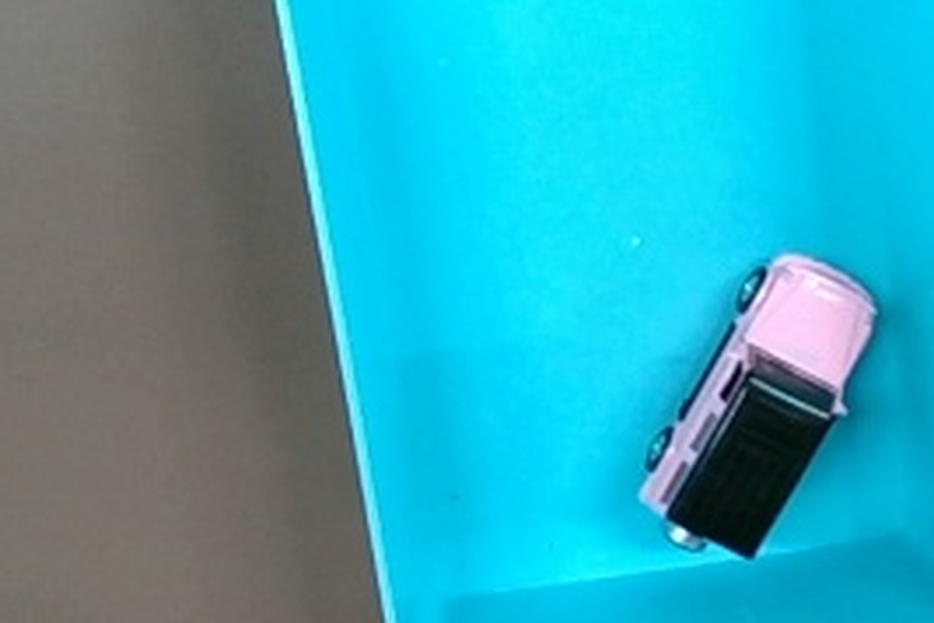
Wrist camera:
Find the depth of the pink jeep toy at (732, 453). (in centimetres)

55.6 centimetres

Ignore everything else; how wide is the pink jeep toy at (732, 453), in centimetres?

5.4 centimetres

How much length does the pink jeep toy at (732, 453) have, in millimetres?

134 millimetres

